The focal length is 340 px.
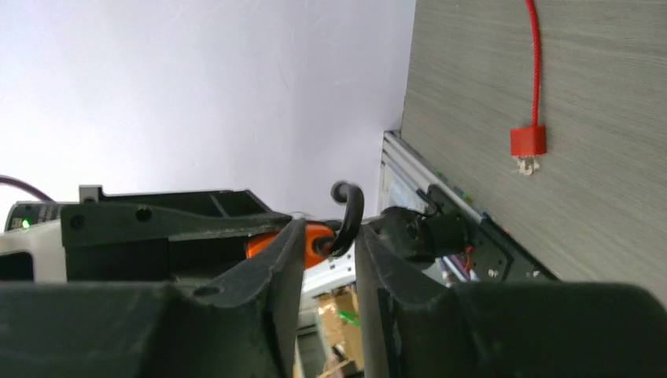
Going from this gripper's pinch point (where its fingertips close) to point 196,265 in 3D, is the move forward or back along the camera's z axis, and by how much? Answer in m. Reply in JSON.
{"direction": "forward", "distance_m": 0.058}

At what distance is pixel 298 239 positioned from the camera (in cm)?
12.0

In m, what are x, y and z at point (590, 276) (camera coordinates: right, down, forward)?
(0.252, 0.085, 0.332)

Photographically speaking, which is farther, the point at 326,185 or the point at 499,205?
the point at 326,185

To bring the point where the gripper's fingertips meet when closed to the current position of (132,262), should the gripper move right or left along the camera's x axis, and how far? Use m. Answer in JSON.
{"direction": "left", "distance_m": 0.108}

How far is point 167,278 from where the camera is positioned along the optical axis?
18.8cm

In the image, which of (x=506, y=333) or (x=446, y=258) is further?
(x=446, y=258)

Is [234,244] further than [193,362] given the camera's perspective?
Yes

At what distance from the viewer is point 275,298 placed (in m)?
0.075

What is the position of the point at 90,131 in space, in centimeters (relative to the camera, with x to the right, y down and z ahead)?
(-43.0, -10.3, 59.0)

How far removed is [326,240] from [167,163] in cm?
59.2

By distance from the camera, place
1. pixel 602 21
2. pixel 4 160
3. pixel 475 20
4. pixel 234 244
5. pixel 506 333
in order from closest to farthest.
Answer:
pixel 506 333 < pixel 234 244 < pixel 602 21 < pixel 475 20 < pixel 4 160

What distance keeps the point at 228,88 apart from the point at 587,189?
56.3 centimetres

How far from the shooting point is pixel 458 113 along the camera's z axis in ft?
1.634

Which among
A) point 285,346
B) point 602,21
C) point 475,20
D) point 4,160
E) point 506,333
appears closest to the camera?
point 506,333

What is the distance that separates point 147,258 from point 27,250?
0.203 ft

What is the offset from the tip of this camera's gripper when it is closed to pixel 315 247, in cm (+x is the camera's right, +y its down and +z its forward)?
(-0.7, 1.1, 1.7)

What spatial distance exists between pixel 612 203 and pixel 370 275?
1.057ft

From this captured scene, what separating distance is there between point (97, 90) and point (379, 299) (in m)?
0.669

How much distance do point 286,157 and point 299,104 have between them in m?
0.118

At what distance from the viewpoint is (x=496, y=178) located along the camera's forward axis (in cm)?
44.0

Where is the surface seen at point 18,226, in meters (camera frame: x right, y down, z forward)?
(-0.213, 0.024, 0.226)

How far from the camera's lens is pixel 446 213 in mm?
529

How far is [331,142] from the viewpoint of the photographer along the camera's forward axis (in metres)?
0.739

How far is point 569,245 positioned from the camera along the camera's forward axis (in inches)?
13.76

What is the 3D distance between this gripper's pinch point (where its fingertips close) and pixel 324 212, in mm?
680

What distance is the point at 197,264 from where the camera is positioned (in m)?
0.208
